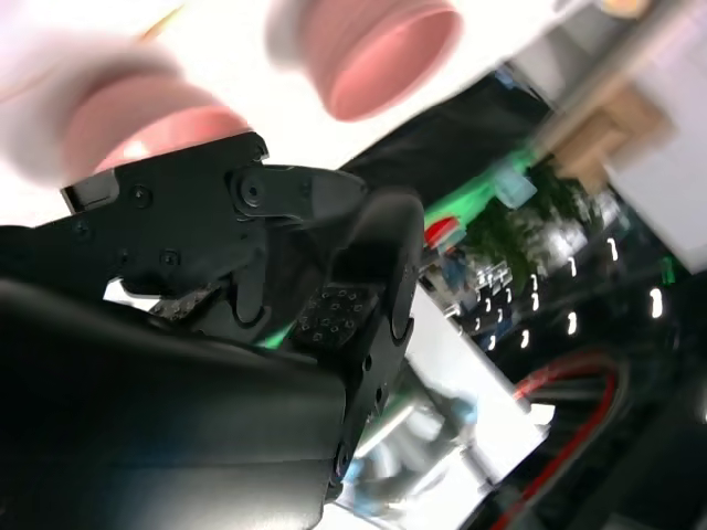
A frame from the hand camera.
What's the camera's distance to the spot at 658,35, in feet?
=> approx. 4.8 ft
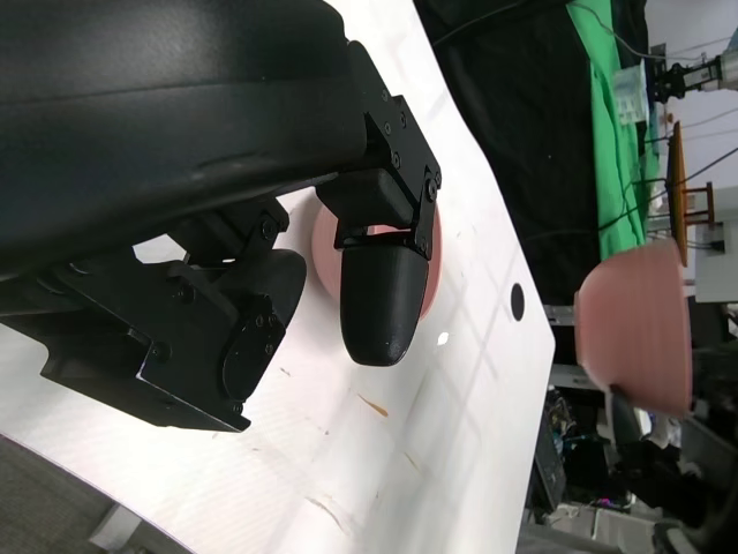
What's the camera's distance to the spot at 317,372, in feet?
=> approx. 1.1 ft
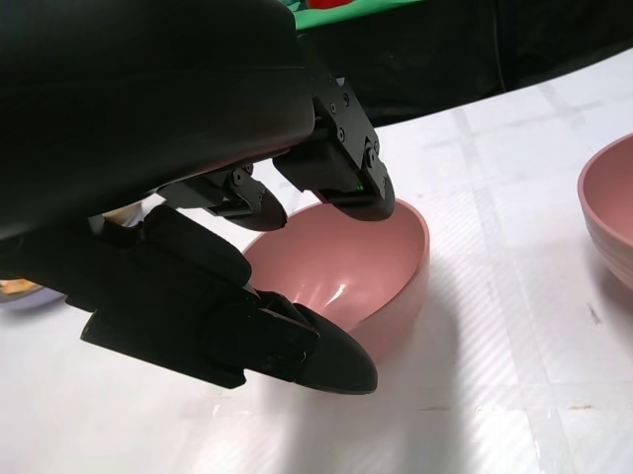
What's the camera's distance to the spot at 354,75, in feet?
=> approx. 2.6 ft
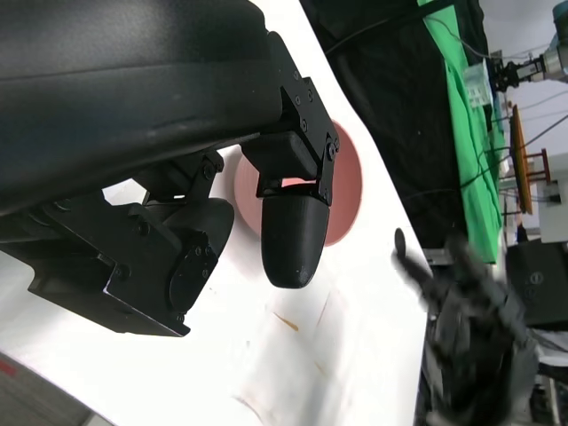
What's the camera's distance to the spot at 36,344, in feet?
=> approx. 0.6 ft
